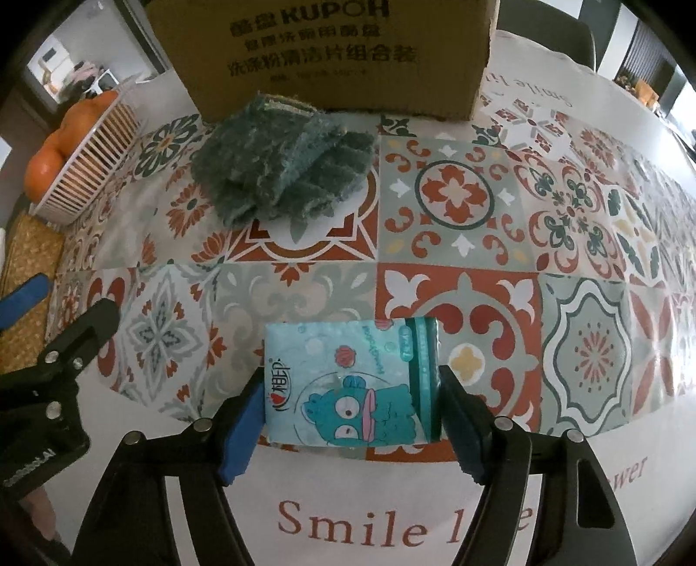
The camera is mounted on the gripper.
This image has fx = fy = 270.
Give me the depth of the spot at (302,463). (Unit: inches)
4.6 in
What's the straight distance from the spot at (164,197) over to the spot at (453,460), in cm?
28.0 cm
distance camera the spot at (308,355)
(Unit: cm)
10.2 cm
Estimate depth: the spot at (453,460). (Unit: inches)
4.3 in
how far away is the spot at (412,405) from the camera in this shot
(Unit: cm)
9.3 cm
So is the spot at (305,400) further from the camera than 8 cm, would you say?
Yes
